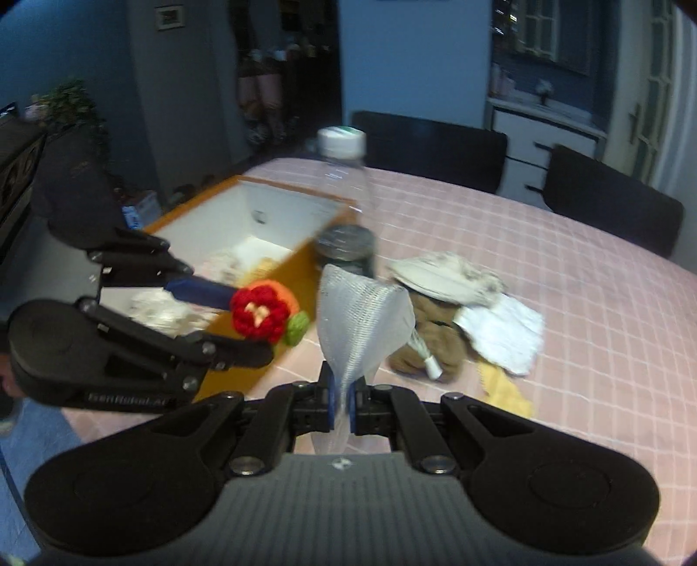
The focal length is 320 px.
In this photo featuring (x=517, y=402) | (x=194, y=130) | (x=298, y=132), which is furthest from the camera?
(x=298, y=132)

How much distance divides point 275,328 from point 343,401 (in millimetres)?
86

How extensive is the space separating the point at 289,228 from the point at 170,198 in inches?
73.48

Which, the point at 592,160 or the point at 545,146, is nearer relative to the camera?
the point at 592,160

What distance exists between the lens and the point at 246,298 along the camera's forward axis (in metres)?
0.179

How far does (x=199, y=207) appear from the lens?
413 mm

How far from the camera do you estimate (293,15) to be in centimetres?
226.0

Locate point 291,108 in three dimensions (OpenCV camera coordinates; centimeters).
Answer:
(-51.9, -163.4, 252.5)

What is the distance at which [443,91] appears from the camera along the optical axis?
1.513 meters

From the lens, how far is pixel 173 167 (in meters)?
1.953

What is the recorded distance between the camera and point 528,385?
1.030 ft

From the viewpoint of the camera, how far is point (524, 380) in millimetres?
319

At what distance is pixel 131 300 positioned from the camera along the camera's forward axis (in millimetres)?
357

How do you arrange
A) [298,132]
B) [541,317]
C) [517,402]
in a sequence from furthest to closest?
[298,132] → [541,317] → [517,402]

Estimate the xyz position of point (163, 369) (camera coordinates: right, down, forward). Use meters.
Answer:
(-0.082, 0.033, 0.124)

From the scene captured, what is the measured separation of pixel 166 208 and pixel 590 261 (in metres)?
2.158

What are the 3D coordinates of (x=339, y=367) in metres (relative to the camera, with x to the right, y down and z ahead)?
(-0.004, 0.027, 0.115)

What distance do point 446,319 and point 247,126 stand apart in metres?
2.757

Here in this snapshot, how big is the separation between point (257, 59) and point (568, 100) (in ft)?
7.951

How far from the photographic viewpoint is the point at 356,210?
0.264 m

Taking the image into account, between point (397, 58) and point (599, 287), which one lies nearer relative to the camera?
point (599, 287)

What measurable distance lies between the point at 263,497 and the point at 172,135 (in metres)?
2.456

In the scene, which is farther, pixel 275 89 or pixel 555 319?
pixel 275 89
